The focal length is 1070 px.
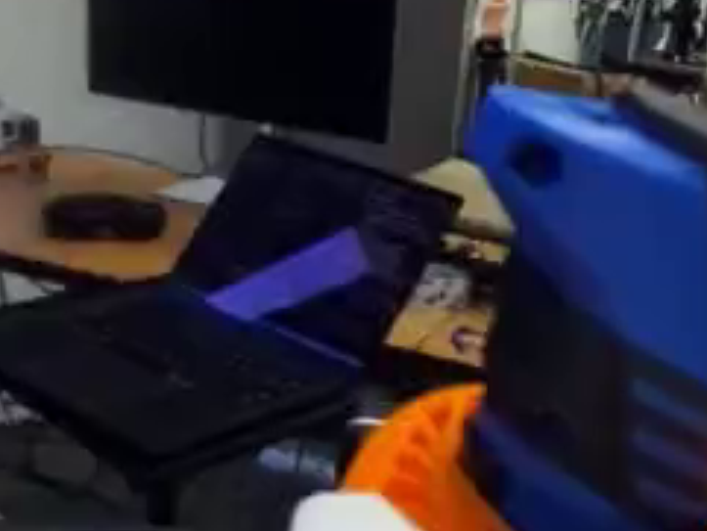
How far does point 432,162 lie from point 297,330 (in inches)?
85.44

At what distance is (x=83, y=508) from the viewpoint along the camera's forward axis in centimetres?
230.8

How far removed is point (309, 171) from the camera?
1189mm

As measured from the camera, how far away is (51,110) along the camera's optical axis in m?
2.554

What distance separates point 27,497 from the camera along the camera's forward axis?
233.7 cm

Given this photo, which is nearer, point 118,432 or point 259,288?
point 118,432

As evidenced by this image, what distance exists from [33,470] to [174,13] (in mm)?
1032

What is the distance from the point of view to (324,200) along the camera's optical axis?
3.808 ft

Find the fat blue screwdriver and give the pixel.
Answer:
[611, 318]

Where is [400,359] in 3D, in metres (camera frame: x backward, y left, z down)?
(-1.365, -0.060, 0.118)

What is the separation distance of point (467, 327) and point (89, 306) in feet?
1.771

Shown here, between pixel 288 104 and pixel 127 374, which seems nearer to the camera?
pixel 127 374

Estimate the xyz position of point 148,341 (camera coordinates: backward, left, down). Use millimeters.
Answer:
(-1048, 182, 72)

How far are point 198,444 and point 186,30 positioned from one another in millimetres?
1288

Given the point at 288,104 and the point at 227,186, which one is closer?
the point at 227,186

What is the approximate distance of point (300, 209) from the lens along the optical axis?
46.08 inches

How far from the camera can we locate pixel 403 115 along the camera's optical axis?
10.528ft

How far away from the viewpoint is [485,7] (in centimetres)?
317.8
